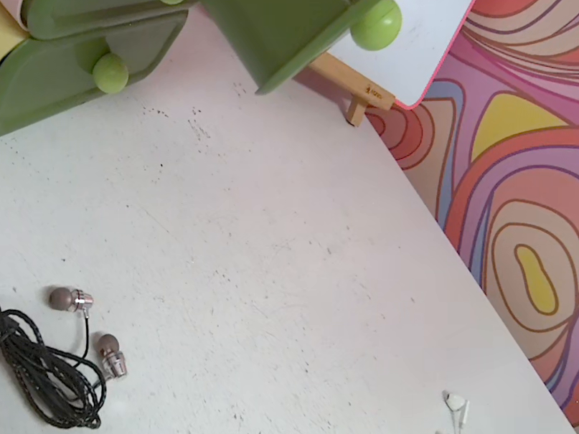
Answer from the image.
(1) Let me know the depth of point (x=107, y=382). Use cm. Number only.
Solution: 23.5
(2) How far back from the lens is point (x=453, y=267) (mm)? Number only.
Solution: 691
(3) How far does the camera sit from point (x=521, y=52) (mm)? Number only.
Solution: 755
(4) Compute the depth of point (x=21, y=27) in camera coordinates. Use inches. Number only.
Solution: 8.4
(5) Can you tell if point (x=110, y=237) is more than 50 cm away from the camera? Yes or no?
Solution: no
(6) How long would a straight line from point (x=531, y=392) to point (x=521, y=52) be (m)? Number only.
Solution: 0.417
